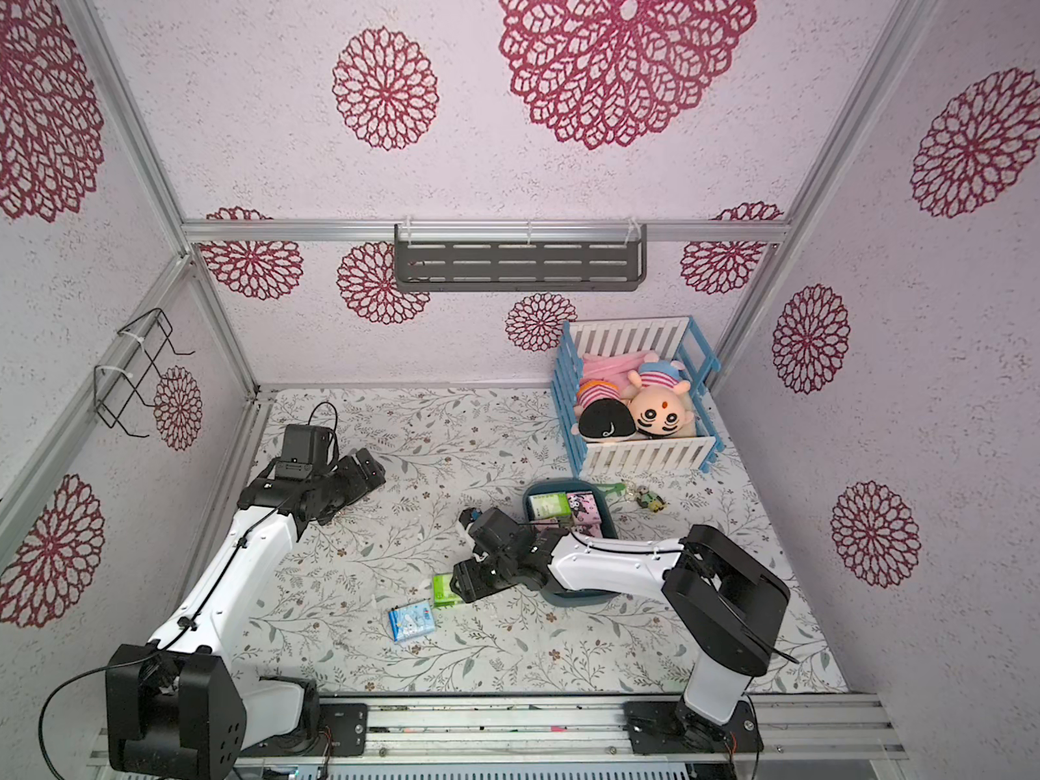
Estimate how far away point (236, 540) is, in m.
0.521
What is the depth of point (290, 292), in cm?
107.5
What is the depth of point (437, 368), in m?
1.254
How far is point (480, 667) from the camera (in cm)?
82.1
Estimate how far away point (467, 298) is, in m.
1.097
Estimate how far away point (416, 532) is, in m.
0.986
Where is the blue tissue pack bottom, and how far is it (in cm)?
(407, 621), 84.0 cm
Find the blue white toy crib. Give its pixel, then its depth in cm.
(580, 337), 109.9 cm
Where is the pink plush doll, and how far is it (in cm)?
(601, 413), 103.1 cm
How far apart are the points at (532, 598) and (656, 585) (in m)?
0.411
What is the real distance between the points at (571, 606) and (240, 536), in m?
0.606
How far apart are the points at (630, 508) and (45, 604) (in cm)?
99.4
